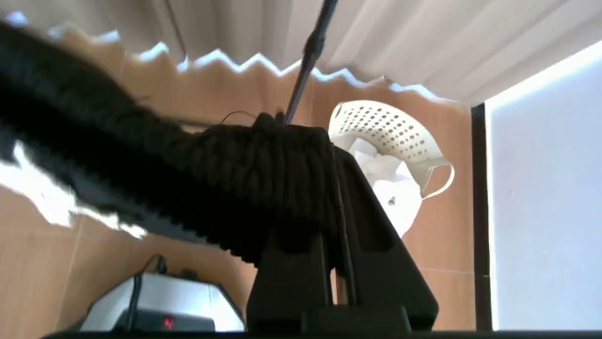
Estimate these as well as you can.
Measured from the camera, the spot at pixel column 191, row 255 is 1203 mm away.
Measured from the camera, the spot at pixel column 563, row 174 is 1079 mm away.
Measured from the camera, the spot at pixel column 478, row 233 is 1416 mm away.
Measured from the camera, the spot at pixel column 546, row 88 is 1193 mm away.
